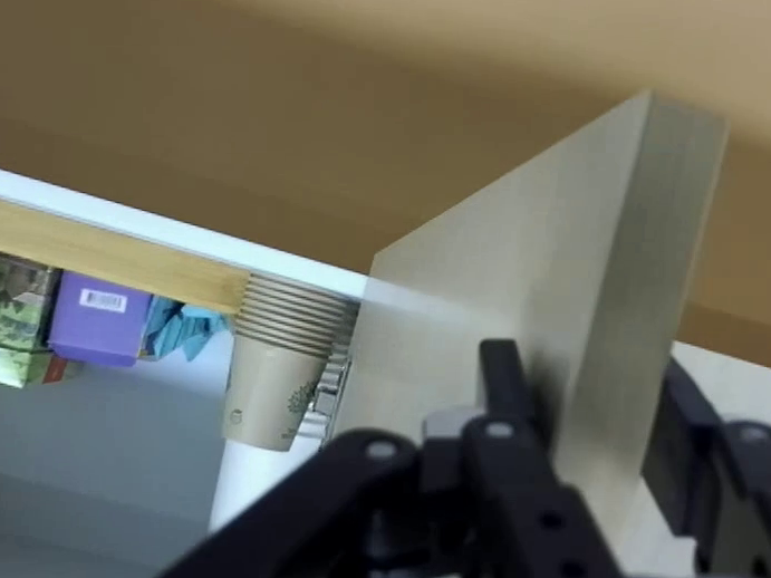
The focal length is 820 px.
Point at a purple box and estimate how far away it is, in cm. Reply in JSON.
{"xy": [102, 308], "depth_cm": 65.4}
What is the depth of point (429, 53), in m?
0.867
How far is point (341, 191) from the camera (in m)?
0.846
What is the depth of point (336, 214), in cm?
84.4
